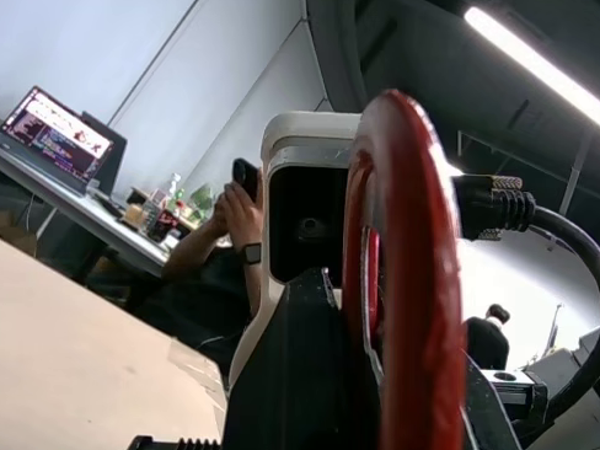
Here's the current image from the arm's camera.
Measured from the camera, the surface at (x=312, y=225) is 16.0 cm away.
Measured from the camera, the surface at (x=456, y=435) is 5.1 cm away.
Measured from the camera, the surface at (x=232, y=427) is 6.3 cm away.
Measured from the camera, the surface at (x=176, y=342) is 62.0 cm away.
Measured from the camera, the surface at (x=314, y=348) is 6.7 cm away.
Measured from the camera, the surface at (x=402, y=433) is 5.1 cm away.
